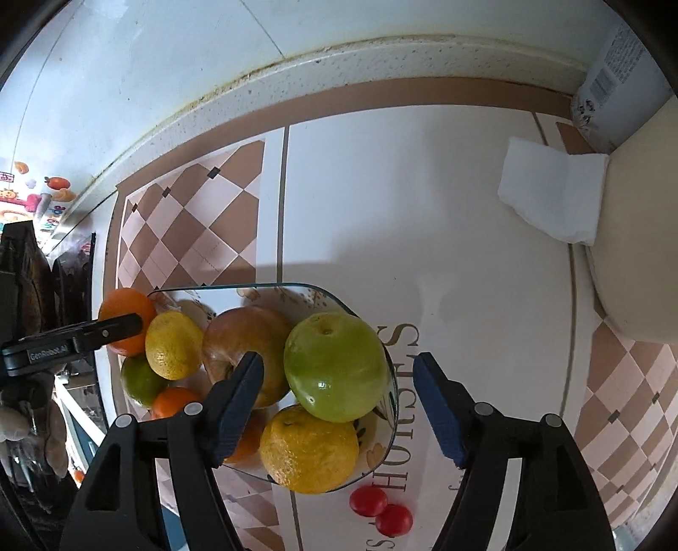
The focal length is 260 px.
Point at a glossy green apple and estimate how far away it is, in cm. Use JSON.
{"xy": [337, 367], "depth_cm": 11.5}
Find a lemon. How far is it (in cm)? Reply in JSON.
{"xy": [174, 346], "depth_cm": 16.5}
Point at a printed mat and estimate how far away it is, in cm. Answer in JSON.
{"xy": [424, 237], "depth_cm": 16.8}
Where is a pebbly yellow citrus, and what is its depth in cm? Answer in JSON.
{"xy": [309, 449], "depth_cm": 12.1}
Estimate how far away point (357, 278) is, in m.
0.180
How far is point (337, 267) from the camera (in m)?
0.185
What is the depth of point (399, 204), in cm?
17.4
